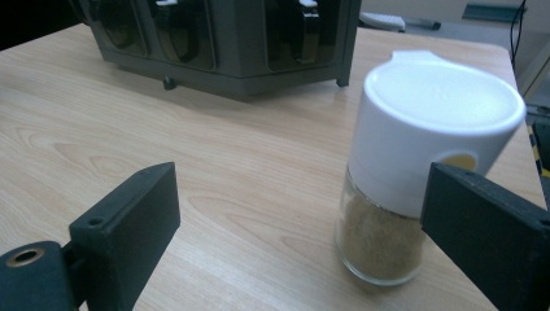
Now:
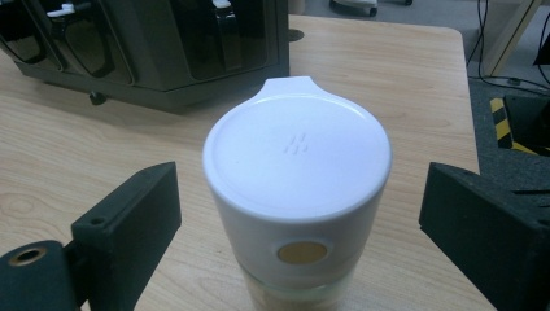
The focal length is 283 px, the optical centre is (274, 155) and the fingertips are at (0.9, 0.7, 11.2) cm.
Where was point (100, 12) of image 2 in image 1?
[201, 3]
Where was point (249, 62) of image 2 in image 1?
[320, 58]
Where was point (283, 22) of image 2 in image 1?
[352, 25]
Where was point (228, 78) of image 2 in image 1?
[298, 72]
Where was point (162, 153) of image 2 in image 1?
[234, 133]
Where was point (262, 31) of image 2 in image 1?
[335, 33]
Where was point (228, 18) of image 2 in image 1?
[313, 17]
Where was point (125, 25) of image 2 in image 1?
[219, 15]
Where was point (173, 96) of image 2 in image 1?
[246, 84]
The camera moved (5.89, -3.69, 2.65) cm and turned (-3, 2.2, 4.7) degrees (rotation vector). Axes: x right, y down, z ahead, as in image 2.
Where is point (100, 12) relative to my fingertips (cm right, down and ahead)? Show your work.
Match in image 1: (201, 3)
Lens distortion: small
With the camera's turn undone = (201, 3) rotated by (3, -2.2, -4.7) degrees = (173, -11)
Shift in x = 173 - 100 = 73 px
Pixels from centre = 173 - 274 = -101 px
Depth = (focal length × move right - pixels from centre × move ahead) / shift = (283 × 5.89 - (-101) × 2.65) / 73 = (1666.87 - (-267.65)) / 73 = 1934.52 / 73 = 26.5 cm
Right of the camera ≈ -16.4 cm
Down from the camera ≈ -13.6 cm
From the fingertips = (right, down, depth) - fingertips = (-16.4, -13.6, 26.5) - (0.9, 0.7, 11.2) = (-17.3, -14.3, 15.3) cm
Between the fingers? no
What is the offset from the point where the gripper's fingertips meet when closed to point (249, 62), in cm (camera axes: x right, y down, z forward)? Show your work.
Match in image 1: (320, 58)
Lens distortion: small
With the camera's turn undone = (320, 58) rotated by (3, -2.2, -4.7) degrees = (301, 39)
Shift in x = 301 - 249 = 52 px
Pixels from centre = 301 - 274 = 27 px
Depth = (focal length × move right - pixels from centre × move ahead) / shift = (283 × 5.89 - 27 × 2.65) / 52 = (1666.87 - 71.55) / 52 = 1595.32 / 52 = 30.7 cm
Right of the camera = (x - centre x) × depth / focal length = (249 - 274) × 30.7 / 283 = -2.7 cm
Down from the camera = (y - centre y) × depth / focal length = (62 - 155) × 30.7 / 283 = -10.1 cm
From the fingertips = (right, down, depth) - fingertips = (-2.7, -10.1, 30.7) - (0.9, 0.7, 11.2) = (-3.6, -10.8, 19.5) cm
Between the fingers? no
